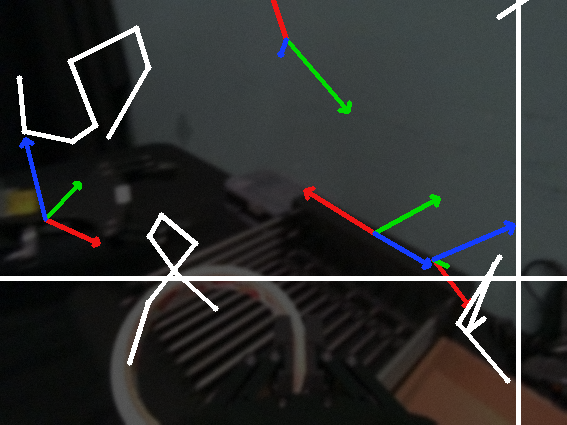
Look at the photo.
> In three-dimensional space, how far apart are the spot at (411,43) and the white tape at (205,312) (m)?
~0.354 meters
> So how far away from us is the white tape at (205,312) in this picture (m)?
~0.358 meters
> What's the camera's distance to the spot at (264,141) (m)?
~0.602 meters
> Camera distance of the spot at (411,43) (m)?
~0.366 meters
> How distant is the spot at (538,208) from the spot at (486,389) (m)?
~0.173 meters
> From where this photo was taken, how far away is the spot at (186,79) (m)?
~0.725 meters
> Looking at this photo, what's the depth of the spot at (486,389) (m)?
~0.300 meters
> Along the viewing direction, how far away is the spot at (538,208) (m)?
~0.328 meters
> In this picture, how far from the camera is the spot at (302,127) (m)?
~0.525 meters
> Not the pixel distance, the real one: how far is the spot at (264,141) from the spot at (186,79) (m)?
~0.263 meters
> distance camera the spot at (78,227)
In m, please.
~0.306 meters
